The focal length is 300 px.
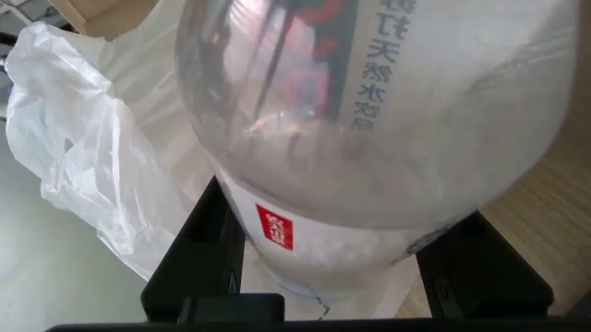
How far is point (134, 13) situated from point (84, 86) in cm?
36.4

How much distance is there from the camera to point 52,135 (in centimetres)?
15.7

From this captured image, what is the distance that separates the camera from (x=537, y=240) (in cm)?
19.0

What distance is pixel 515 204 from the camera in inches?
8.02

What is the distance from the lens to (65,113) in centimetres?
15.7

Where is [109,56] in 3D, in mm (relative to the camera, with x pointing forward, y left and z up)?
(189, 117, 69)

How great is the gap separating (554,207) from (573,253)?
31 millimetres

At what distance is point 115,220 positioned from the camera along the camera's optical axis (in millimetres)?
155

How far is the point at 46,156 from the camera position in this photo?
159 millimetres

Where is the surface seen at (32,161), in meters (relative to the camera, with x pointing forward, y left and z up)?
(0.160, 0.141, 0.002)

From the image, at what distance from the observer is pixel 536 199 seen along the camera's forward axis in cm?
20.3

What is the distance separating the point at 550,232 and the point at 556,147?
2.73 inches

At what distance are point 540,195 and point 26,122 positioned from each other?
31.4 cm

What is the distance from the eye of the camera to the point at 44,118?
0.156 metres

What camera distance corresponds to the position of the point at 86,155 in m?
0.151

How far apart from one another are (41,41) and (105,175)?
0.264 feet

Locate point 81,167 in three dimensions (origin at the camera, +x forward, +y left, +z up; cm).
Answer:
(15.1, 10.8, -0.1)

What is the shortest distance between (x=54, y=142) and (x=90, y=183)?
0.110 feet
